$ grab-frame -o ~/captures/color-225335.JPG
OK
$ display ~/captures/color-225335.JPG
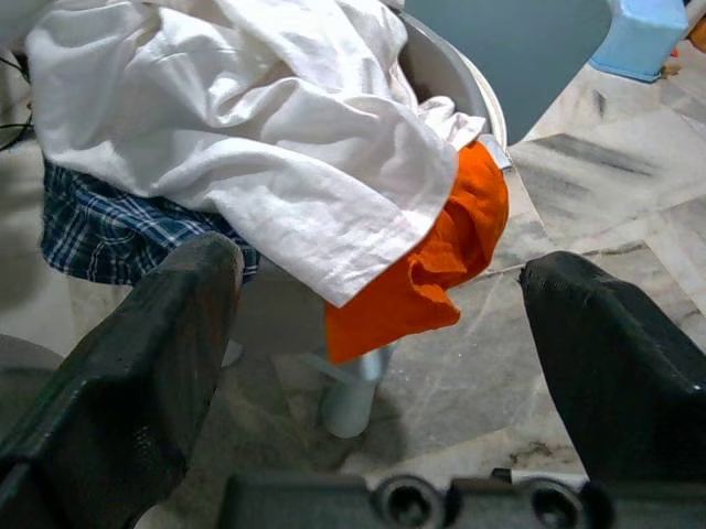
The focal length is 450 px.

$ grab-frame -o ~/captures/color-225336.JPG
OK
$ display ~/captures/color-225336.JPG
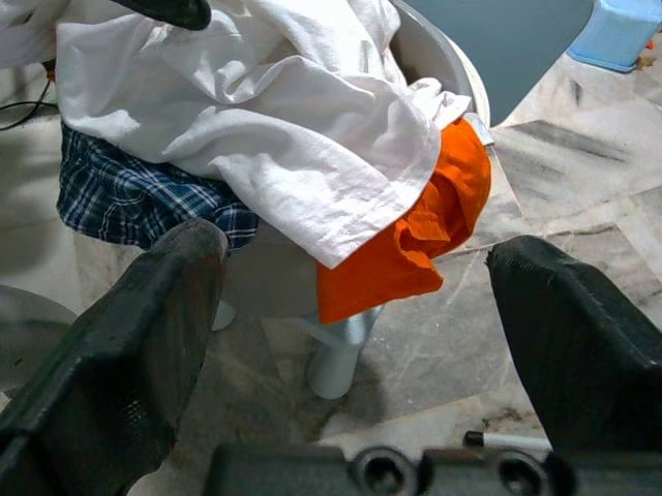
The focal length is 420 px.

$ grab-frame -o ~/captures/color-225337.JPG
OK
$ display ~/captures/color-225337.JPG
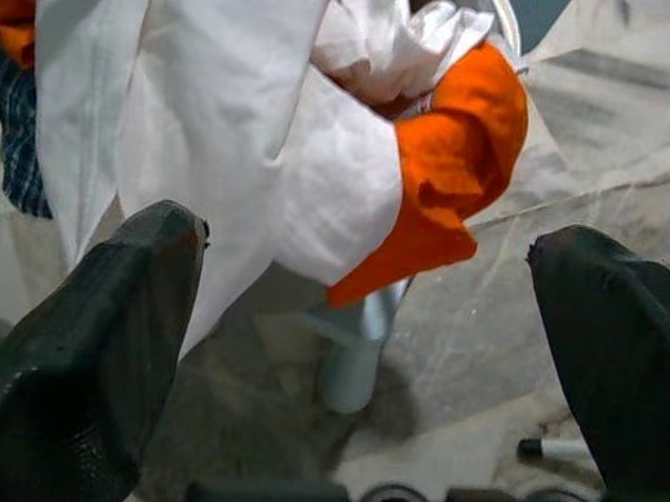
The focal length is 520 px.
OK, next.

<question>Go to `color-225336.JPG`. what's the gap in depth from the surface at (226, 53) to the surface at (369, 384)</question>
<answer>approx. 20.7 in</answer>
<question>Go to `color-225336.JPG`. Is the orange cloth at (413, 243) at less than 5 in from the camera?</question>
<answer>no</answer>
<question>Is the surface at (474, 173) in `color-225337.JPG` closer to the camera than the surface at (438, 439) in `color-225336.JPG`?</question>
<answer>yes</answer>
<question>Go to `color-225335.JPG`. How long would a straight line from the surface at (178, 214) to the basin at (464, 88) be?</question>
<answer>approx. 10.7 in</answer>
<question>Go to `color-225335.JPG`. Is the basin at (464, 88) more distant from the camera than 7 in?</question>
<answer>yes</answer>
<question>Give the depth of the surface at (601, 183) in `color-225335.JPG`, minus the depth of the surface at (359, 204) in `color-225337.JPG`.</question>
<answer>35.6 in</answer>
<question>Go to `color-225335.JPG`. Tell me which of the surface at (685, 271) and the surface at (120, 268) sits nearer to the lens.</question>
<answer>the surface at (120, 268)</answer>
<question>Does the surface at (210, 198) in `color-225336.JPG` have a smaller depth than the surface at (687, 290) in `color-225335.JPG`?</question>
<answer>yes</answer>
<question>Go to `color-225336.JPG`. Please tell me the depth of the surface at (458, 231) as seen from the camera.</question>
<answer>approx. 13.0 in</answer>
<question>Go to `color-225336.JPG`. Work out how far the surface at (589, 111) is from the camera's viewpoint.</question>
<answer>approx. 50.5 in</answer>
